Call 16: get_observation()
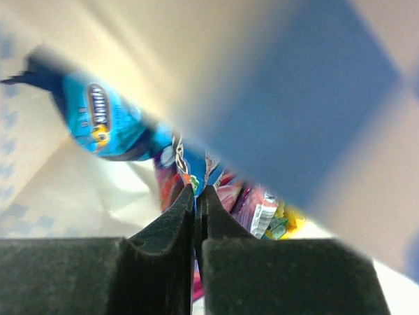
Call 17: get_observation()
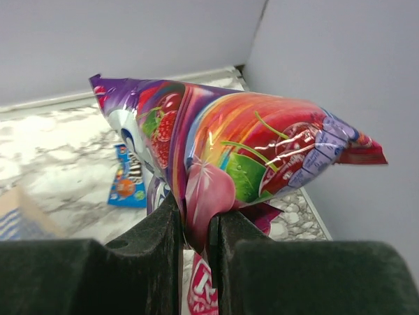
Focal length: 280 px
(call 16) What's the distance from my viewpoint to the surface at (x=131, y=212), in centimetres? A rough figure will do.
about 29 cm
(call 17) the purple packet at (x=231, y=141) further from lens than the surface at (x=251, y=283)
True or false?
true
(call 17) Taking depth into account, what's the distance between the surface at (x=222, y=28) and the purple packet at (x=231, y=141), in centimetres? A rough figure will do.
about 56 cm
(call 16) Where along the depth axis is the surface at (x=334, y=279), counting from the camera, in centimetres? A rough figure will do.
about 3 cm
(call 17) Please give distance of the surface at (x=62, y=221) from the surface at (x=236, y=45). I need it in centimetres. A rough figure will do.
about 53 cm
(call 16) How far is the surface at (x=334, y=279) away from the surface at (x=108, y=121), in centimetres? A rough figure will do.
about 18 cm
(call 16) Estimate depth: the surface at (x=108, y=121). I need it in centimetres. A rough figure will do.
about 18 cm
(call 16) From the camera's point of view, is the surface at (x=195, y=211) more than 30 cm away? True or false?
false
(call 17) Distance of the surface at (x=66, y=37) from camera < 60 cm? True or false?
true
